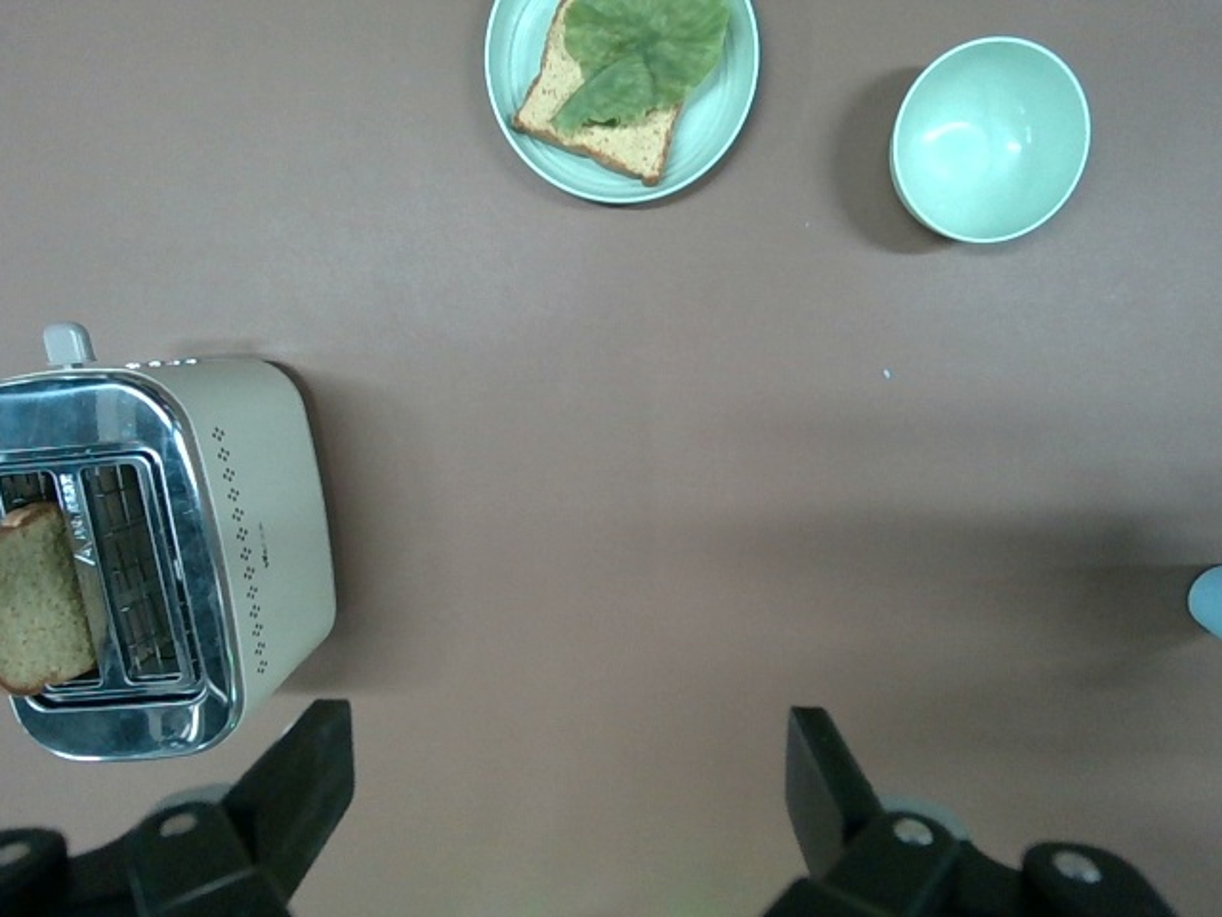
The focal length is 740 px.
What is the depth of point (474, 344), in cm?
59.1
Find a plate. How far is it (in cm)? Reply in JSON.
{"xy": [715, 113], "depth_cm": 54.6}
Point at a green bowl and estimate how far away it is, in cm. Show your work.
Pixel: (990, 142)
Edge pixels: (900, 109), (1081, 169)
Size in the image = √((1081 - 900)² + (169 - 109)²) = 191 px
Real size ≈ 13.3 cm
Depth = focal length · real size / size in the image = 740 · 13.3 / 191 = 51.5 cm
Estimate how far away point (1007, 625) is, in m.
0.622
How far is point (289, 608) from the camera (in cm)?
53.2
